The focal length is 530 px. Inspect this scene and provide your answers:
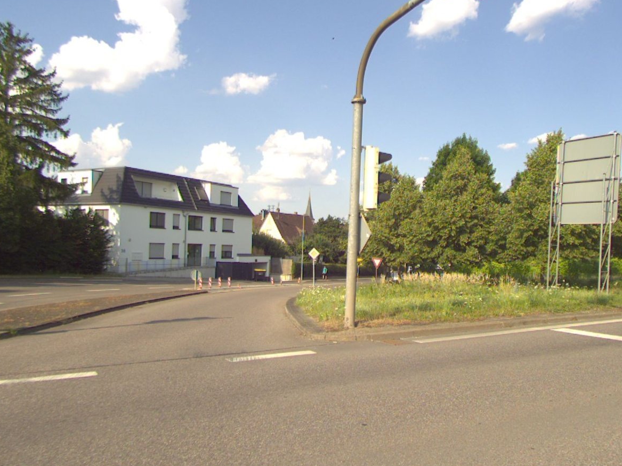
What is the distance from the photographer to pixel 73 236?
4144 centimetres

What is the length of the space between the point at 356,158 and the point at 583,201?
11.6 metres

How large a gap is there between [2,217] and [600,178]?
31.8m

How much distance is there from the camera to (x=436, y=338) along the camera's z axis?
9.34m

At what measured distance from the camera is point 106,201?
160ft

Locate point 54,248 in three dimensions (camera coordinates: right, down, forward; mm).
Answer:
(-19035, 1131, 39561)

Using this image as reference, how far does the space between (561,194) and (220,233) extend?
149ft

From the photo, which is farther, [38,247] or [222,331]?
[38,247]

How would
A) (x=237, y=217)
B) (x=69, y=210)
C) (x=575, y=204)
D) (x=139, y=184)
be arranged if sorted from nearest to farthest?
1. (x=575, y=204)
2. (x=69, y=210)
3. (x=139, y=184)
4. (x=237, y=217)

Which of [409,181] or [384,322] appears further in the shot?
[409,181]

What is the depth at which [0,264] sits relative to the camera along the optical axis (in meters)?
36.2

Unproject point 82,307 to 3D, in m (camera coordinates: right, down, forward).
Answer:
(-6.93, 2.19, 16.14)

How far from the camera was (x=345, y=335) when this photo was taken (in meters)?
9.19

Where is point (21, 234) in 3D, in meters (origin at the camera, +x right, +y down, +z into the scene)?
(-20.18, 0.11, 37.29)

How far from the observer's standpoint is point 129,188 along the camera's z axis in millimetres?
49840

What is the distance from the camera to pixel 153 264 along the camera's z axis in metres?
51.6

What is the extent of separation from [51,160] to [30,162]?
57.3 inches

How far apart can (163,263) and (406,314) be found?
1773 inches

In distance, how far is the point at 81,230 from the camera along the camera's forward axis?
137ft

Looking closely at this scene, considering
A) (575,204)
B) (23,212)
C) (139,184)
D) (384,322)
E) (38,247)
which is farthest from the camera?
(139,184)

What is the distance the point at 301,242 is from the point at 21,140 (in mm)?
36714

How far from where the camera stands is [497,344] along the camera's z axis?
8.63 metres

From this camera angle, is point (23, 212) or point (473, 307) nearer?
point (473, 307)
